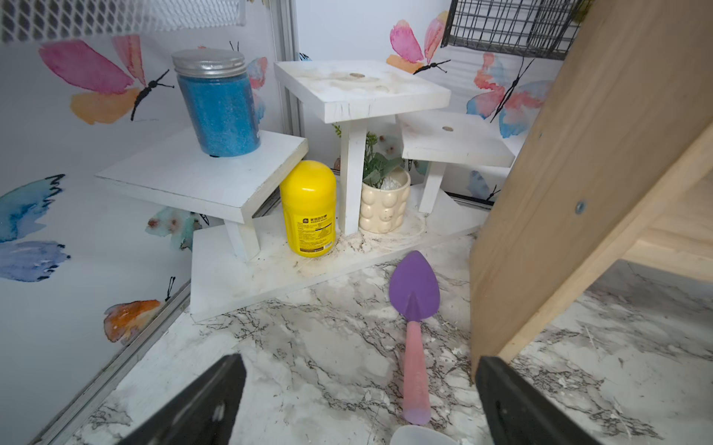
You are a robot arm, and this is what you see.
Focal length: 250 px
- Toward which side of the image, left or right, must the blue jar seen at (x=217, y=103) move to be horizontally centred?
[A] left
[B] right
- B
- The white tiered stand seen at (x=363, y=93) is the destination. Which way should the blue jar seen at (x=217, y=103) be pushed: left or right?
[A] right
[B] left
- A
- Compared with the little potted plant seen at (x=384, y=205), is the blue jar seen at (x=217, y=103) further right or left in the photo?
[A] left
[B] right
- A
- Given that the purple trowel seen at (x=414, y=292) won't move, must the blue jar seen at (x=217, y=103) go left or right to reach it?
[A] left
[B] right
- B
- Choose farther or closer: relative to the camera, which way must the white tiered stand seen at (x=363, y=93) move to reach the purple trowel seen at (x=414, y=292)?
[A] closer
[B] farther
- B
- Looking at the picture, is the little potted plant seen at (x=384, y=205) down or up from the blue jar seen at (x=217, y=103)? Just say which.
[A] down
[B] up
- A
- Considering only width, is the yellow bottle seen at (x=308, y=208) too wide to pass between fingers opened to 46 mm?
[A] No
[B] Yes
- B
